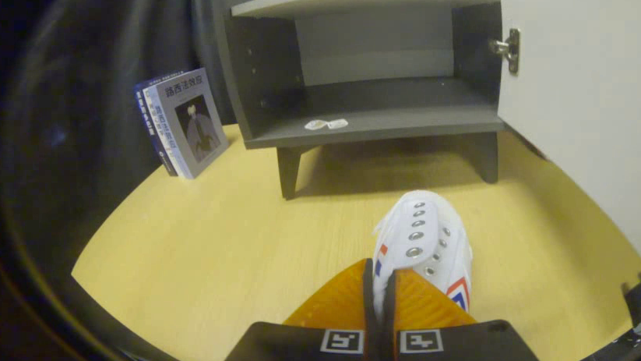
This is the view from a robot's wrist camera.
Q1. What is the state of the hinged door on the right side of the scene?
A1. Open

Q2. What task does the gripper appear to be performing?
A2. The gripper appears to be handling a white shoe, possibly to place it in the cabinet.

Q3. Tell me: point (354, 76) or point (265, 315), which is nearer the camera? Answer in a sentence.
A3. Pretty sure it's point (265, 315).

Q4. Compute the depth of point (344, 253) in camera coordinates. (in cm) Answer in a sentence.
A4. Point (344, 253) sits about 30.2 centimetres away.

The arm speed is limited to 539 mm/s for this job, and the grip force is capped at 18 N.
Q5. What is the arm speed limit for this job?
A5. The arm speed limit for this job is 539 mm/s.

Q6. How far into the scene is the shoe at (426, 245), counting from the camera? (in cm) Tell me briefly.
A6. 14.3 centimetres, roughly.

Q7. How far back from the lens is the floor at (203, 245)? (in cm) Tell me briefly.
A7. 36.3 centimetres, roughly.

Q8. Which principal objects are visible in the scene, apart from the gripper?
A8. A shoe, a cabinet and books

